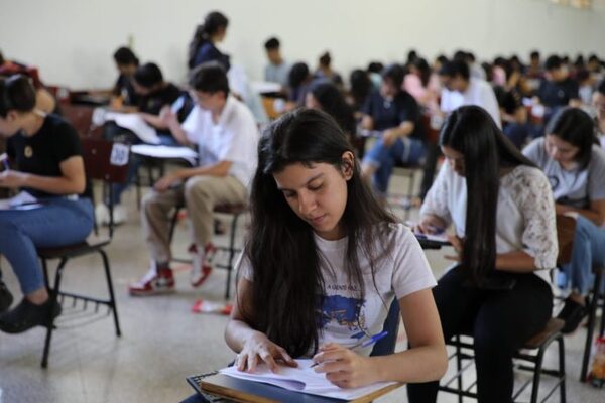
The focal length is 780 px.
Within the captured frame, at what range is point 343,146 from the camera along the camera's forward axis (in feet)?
5.11

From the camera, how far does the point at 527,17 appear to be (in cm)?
1534

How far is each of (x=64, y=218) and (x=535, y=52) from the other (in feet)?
39.5

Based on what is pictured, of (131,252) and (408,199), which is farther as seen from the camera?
(408,199)

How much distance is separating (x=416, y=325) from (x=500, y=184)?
1.00 metres

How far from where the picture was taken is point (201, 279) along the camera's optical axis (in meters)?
3.98

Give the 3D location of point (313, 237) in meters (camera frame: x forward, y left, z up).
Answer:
(1.65, -0.02, -0.08)

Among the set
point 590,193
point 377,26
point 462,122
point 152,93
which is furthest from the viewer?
point 377,26

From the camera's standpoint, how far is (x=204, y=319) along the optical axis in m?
3.55

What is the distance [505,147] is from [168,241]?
2000mm

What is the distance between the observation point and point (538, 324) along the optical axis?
2273 mm

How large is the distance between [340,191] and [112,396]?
61.3 inches

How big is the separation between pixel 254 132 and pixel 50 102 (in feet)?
3.42

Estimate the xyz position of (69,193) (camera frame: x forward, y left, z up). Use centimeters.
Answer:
(310, 92, 3)

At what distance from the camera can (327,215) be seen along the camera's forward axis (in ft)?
5.07

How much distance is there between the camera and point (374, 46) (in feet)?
35.8

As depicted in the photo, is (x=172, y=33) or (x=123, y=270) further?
(x=172, y=33)

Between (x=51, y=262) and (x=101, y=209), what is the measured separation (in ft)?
2.82

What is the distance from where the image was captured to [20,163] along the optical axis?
3109 millimetres

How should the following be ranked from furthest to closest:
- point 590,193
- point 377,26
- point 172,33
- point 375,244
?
point 377,26 → point 172,33 → point 590,193 → point 375,244

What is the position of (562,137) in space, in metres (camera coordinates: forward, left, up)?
(3.04, -1.01, 0.25)

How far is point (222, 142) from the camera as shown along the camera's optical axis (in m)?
3.92

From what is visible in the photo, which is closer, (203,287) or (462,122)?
(462,122)
